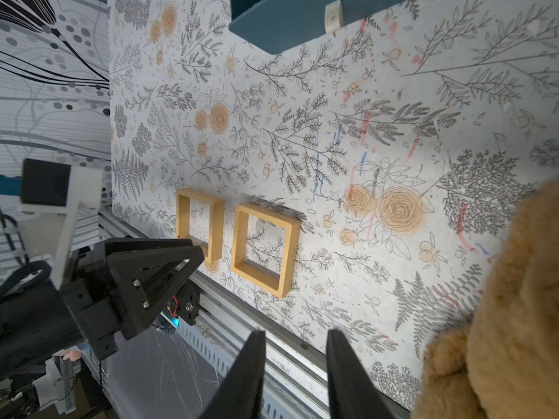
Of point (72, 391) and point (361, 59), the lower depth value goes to point (361, 59).
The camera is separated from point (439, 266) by twenty centimetres.
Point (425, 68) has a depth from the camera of nineteen centimetres.
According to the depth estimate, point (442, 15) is eighteen centimetres from the camera.
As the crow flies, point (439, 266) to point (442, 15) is nineteen centimetres.
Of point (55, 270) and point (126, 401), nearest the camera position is point (55, 270).
